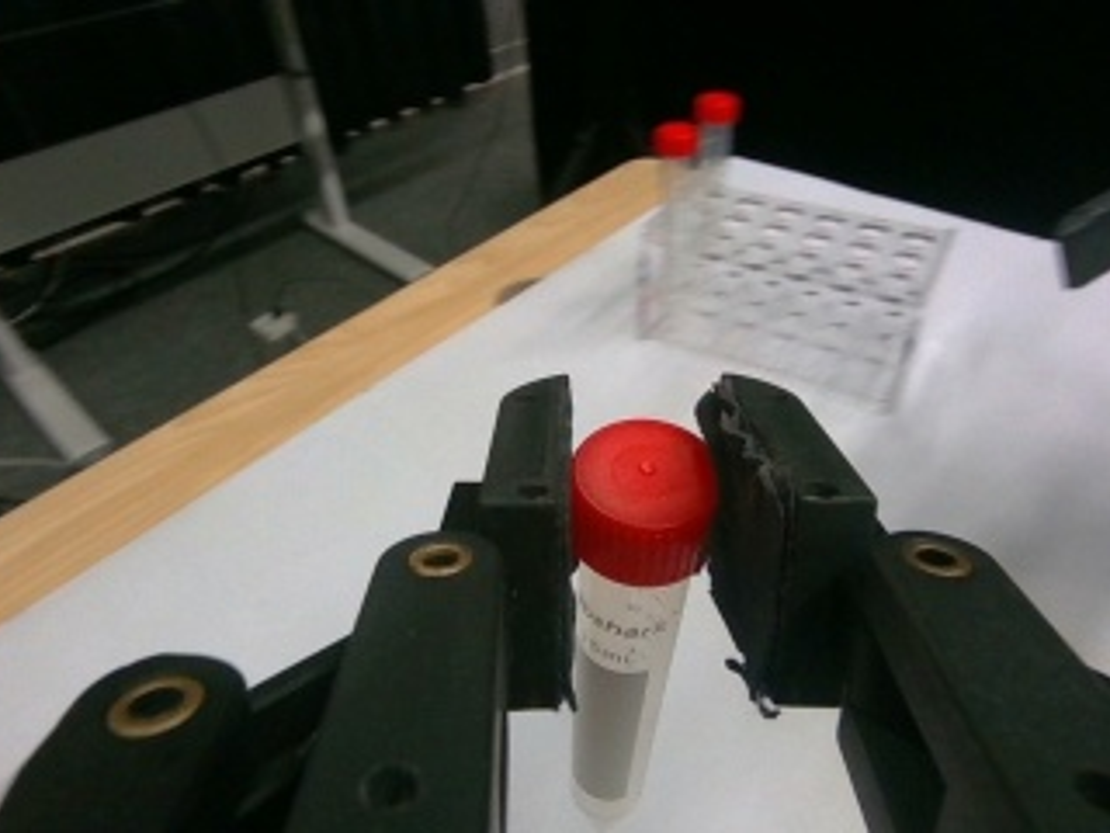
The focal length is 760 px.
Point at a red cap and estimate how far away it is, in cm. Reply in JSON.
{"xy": [646, 494], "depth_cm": 9.3}
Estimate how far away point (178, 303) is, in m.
1.691
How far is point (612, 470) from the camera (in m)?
0.096
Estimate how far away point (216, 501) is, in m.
0.383
